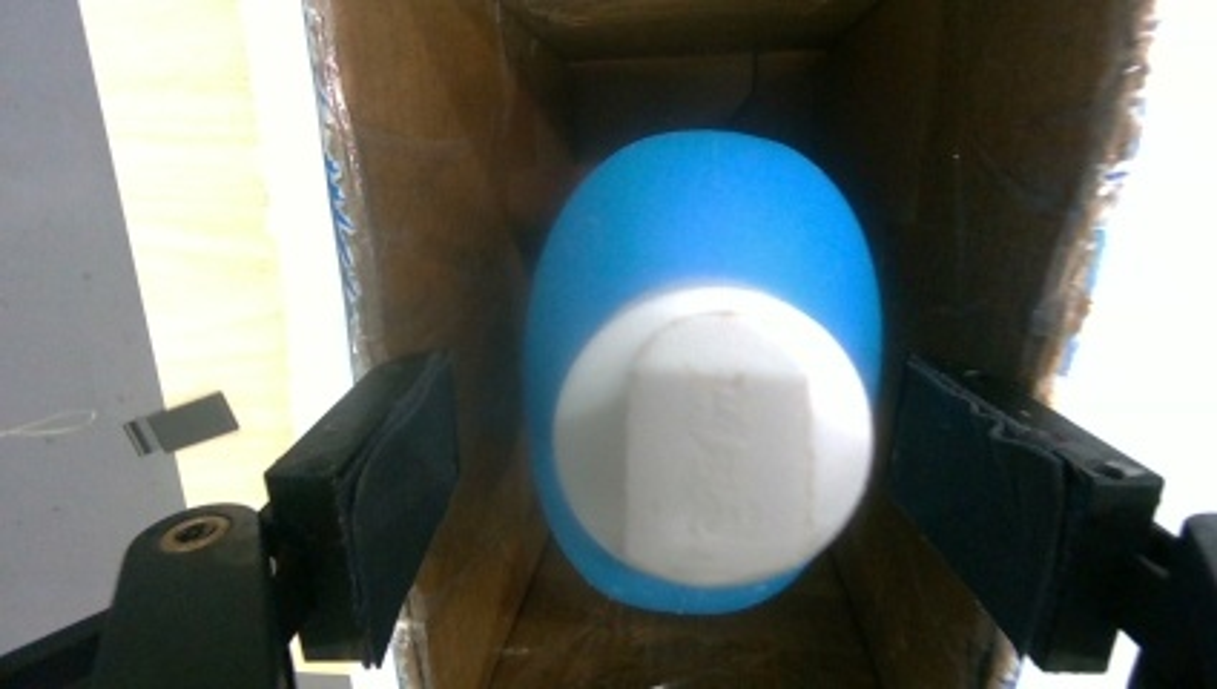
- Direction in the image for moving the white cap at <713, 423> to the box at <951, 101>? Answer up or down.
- up
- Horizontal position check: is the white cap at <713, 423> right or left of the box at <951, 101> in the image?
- left
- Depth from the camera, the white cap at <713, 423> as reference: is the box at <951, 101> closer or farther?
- farther
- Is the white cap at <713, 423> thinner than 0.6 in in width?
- no
